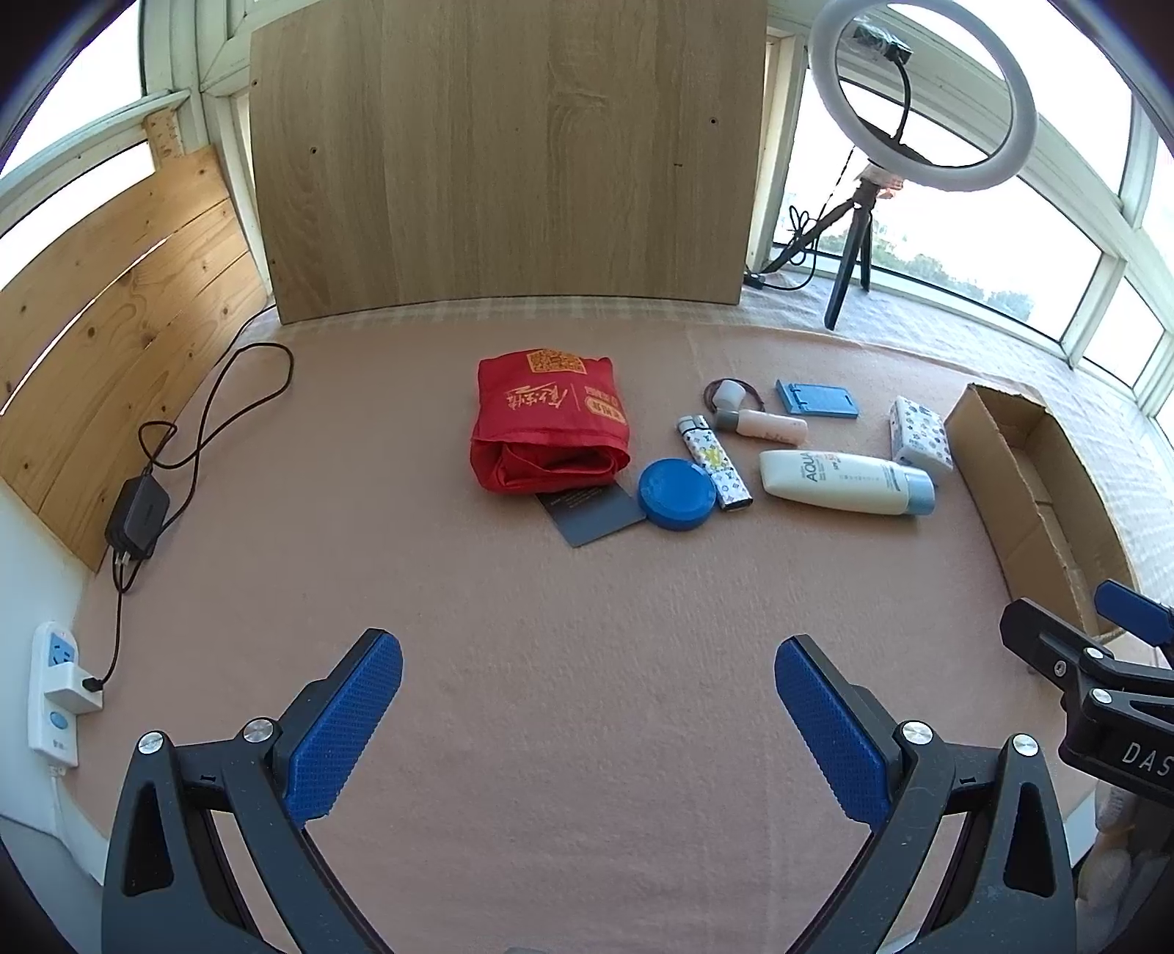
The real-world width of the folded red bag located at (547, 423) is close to 9.8 centimetres.
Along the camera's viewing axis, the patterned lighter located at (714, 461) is 29.7 centimetres out.
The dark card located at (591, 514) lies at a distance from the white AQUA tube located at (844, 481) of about 17.3 centimetres.
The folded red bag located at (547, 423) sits 27.0 centimetres from the camera.
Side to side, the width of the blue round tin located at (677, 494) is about 5.1 centimetres.
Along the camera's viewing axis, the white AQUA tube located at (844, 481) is 27.1 centimetres out.
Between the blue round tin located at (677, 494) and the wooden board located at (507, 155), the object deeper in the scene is the wooden board.
